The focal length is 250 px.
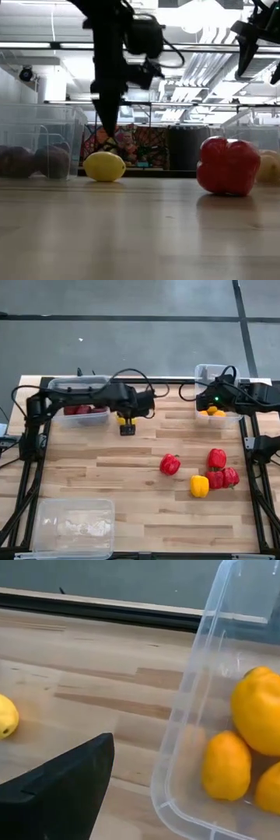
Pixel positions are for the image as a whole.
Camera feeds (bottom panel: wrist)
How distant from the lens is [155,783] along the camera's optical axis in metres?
0.189

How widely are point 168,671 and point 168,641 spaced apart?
52 millimetres

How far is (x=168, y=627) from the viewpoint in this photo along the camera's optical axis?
1.293ft

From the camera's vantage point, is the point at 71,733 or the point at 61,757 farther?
the point at 71,733

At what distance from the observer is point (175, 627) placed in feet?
1.281

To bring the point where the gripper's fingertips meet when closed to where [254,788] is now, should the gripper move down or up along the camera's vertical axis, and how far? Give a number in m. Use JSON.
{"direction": "down", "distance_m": 0.087}

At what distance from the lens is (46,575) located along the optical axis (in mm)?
1808

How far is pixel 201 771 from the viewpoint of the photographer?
29.1 cm

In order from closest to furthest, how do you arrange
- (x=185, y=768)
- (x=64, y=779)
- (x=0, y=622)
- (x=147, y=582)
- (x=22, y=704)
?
(x=64, y=779), (x=185, y=768), (x=22, y=704), (x=0, y=622), (x=147, y=582)

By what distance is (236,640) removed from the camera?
1.168ft

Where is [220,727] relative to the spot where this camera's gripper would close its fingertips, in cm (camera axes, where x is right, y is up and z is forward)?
(7.7, -1.7, 21.8)

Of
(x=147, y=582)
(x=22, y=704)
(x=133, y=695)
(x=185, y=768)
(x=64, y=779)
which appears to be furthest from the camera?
(x=147, y=582)

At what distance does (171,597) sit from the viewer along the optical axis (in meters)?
1.464

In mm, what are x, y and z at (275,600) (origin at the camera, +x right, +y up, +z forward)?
(142, 106, 245)

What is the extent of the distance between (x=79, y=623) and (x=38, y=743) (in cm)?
20.5

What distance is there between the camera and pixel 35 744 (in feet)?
1.295

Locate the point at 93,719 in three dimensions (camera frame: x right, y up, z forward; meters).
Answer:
(-0.065, -0.029, 0.382)

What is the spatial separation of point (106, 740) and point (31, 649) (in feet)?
1.335

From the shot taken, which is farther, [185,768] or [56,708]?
[56,708]

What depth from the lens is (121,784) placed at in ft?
1.112

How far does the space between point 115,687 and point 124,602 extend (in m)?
0.156

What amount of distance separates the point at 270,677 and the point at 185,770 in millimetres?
155

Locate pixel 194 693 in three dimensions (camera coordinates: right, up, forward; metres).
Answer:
(0.044, 0.005, 0.202)

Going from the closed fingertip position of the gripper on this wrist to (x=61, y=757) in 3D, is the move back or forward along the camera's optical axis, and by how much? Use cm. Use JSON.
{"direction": "back", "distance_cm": 2.0}

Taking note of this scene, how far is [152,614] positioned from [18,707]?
0.253 m

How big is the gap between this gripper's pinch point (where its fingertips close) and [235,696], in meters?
0.192

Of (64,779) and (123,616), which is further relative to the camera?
(123,616)
